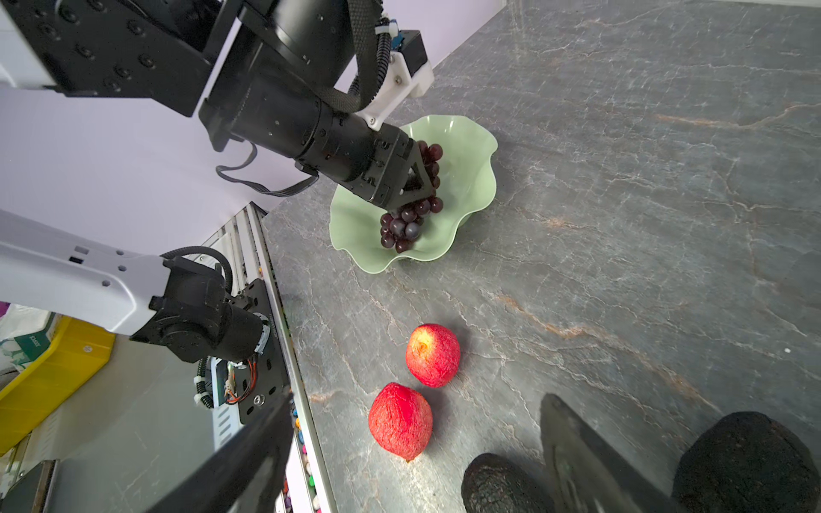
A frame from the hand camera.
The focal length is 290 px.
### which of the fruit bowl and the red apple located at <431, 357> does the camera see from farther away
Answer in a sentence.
The fruit bowl is the farther one.

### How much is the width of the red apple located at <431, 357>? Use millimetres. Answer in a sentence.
I'd say 49 mm.

